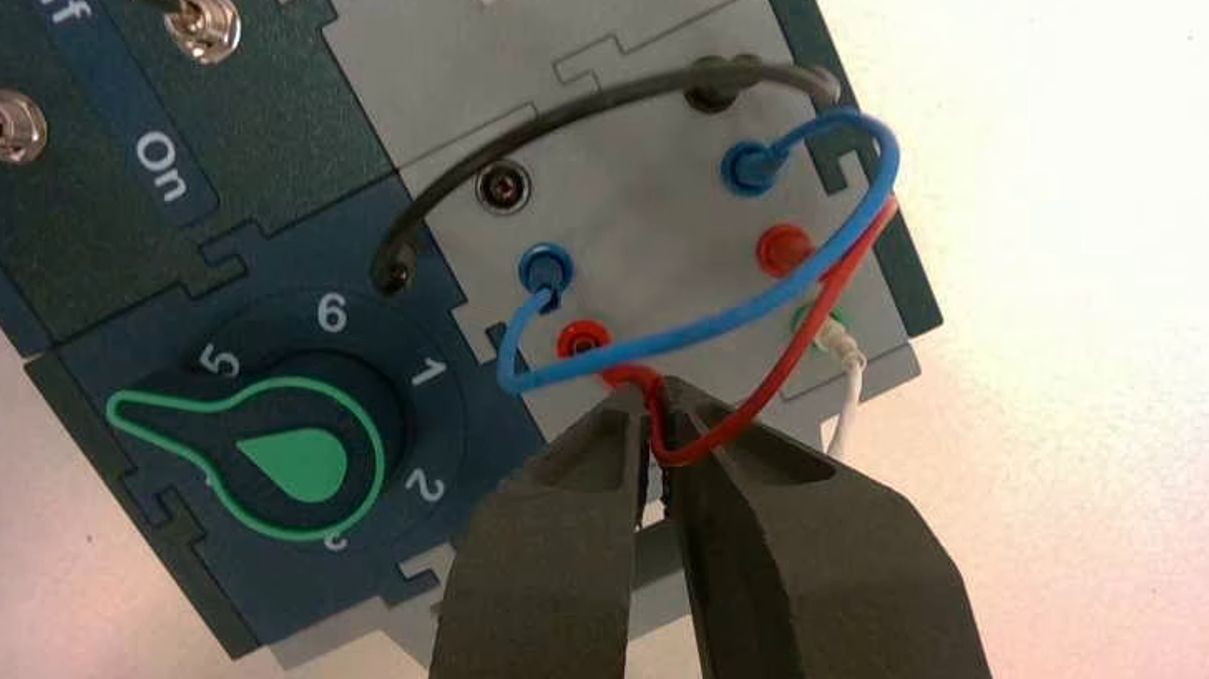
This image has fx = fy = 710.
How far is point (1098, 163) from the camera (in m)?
0.27
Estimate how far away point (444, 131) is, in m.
0.17
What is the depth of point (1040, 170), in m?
0.27
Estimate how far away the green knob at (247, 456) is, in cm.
17.5
